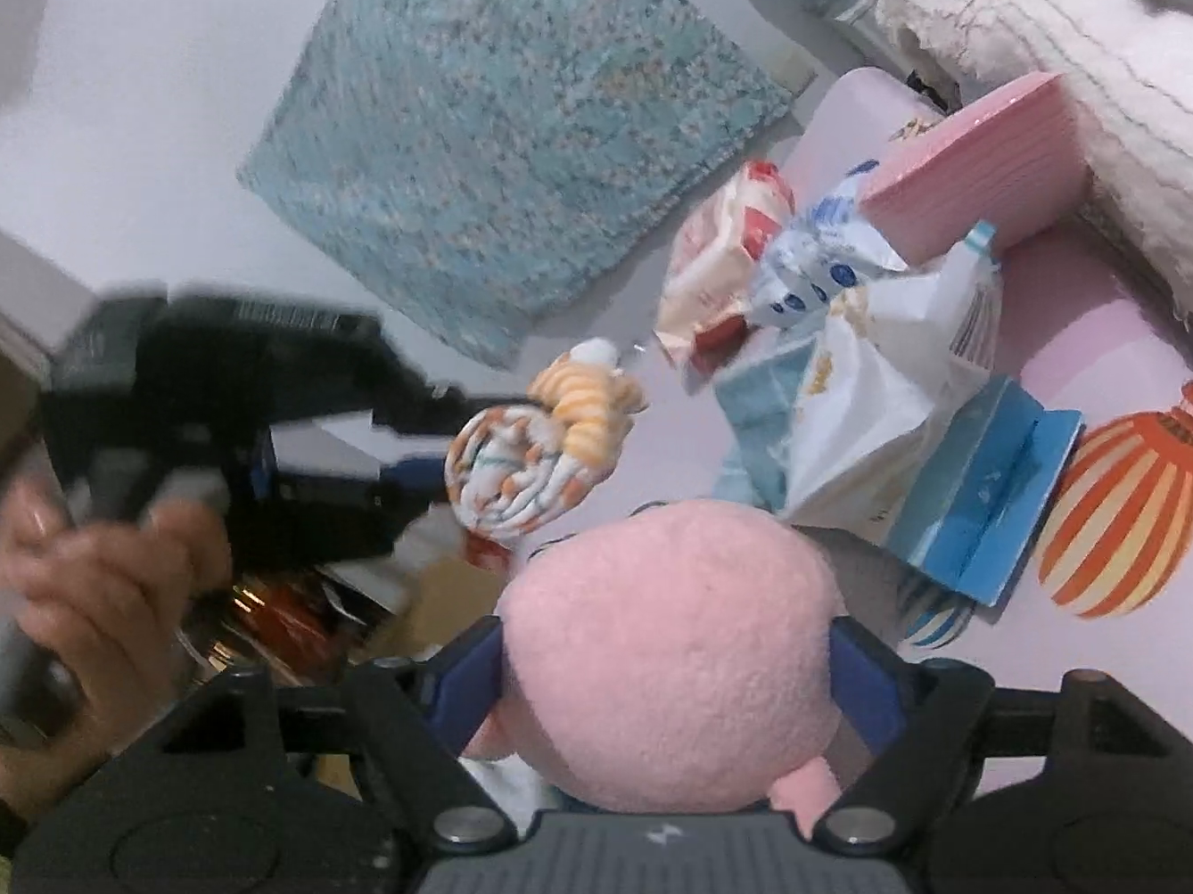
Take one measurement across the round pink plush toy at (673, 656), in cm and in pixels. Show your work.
True size ≈ 6.2 cm
Edge pixels: (504, 637), (828, 675)
Size in the image = √((828 - 504)² + (675 - 637)²) = 326 px
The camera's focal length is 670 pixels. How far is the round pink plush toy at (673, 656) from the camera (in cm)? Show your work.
Distance = focal length · true size / size in the image = 670 · 6.2 / 326 = 12.7 cm
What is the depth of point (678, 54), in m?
1.384
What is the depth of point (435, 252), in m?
1.707
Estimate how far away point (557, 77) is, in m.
1.417
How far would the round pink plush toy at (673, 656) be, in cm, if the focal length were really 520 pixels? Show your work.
Distance = focal length · true size / size in the image = 520 · 6.2 / 326 = 9.9 cm
